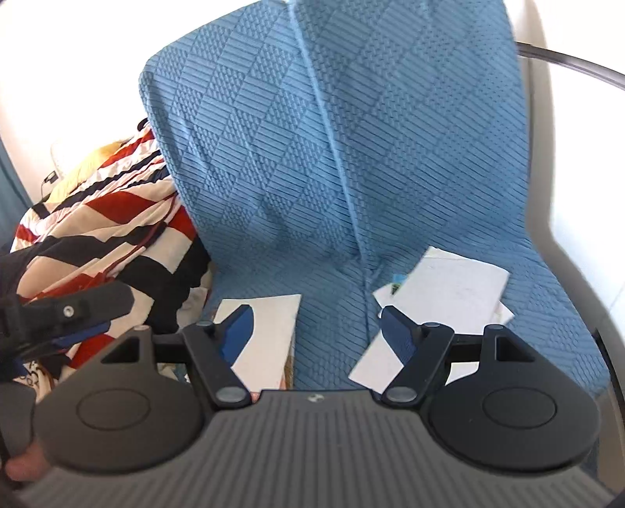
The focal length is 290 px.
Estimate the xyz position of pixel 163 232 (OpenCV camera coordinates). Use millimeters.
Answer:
(-354, -25, 601)

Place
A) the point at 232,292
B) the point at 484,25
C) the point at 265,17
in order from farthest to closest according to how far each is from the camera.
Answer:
the point at 232,292
the point at 265,17
the point at 484,25

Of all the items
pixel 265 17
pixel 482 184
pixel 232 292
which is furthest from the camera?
pixel 232 292

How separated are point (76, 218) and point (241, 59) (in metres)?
0.552

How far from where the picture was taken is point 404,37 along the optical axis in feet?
1.100

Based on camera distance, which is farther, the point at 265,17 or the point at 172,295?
the point at 172,295

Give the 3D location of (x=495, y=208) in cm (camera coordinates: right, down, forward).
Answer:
(34.5, -6.8, 48.3)

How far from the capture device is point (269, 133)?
487 millimetres

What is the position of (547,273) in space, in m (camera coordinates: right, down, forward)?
(0.408, 0.054, 0.390)

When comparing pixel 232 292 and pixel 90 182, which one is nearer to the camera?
pixel 232 292

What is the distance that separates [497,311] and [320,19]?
514mm

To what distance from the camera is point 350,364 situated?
39.6cm

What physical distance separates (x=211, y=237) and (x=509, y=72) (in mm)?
678

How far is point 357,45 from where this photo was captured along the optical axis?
1.153ft

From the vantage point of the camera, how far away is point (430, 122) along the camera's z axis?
16.24 inches

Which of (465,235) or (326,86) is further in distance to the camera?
(465,235)

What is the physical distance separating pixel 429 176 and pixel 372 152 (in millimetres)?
112

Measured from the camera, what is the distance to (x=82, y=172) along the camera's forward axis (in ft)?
4.196

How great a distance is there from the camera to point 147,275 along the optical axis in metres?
0.519

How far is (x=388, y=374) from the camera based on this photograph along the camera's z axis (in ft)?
1.183

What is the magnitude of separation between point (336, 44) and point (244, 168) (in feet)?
0.937

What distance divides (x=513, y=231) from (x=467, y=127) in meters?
0.241

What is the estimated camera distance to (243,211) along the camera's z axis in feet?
1.922
